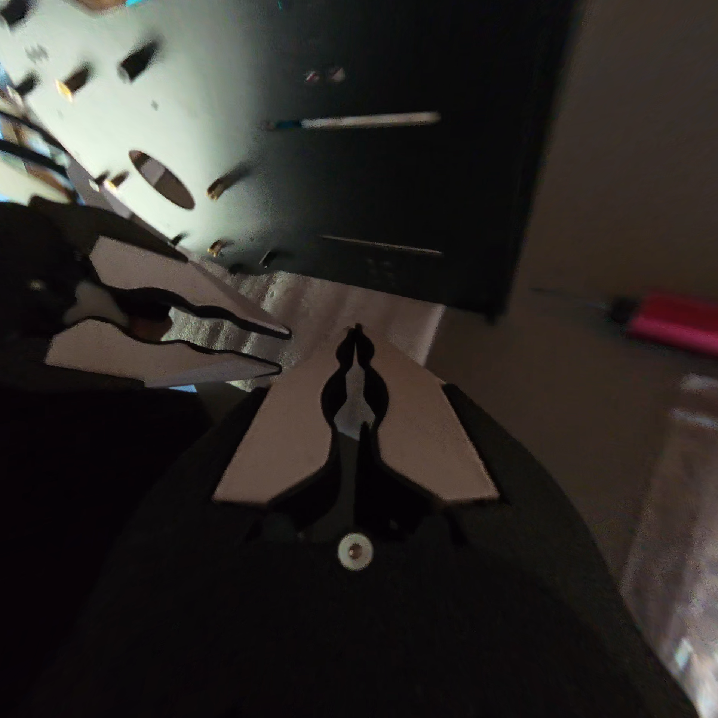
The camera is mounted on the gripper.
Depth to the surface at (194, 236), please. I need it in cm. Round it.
~23 centimetres.
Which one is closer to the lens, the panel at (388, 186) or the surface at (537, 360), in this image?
The panel at (388, 186).
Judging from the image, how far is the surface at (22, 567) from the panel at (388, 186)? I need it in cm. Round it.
~25 centimetres.
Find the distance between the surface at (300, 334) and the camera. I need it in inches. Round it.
~8 inches.
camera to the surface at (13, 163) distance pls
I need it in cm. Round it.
~345 centimetres.
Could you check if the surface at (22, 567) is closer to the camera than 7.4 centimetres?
Nope.
